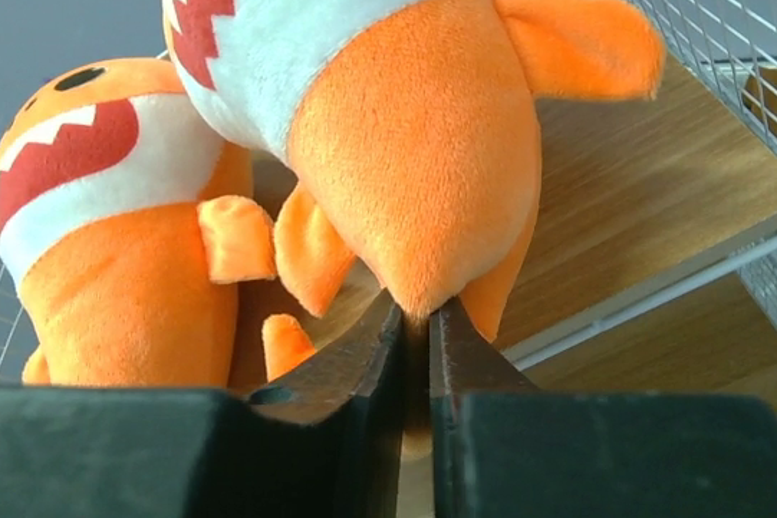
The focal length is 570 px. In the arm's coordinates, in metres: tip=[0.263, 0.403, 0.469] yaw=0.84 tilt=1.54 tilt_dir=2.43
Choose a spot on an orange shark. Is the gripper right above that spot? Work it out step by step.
Orange shark: at (128, 227)
Where the gripper would land: (420, 295)
Gap right in the picture ≈ -0.100 m
Gap up in the picture ≈ 0.040 m
Picture right, in the arm's axes = (cos(yaw), sin(yaw)) = (cos(0.84), sin(0.84)) = (0.667, 0.745)
Picture up, in the arm's axes = (-sin(yaw), cos(yaw)) = (-0.745, 0.667)
Move = gap right * picture right + gap up * picture up = -0.100 * (0.667, 0.745) + 0.040 * (-0.745, 0.667) = (-0.097, -0.048) m
Goal = tip + move = (0.263, 0.403) + (-0.097, -0.048) = (0.166, 0.355) m
Distance to move = sqrt((-0.097)^2 + (-0.048)^2) = 0.108 m
Lined up (within 0.02 m)? 0.108 >= 0.02, so no
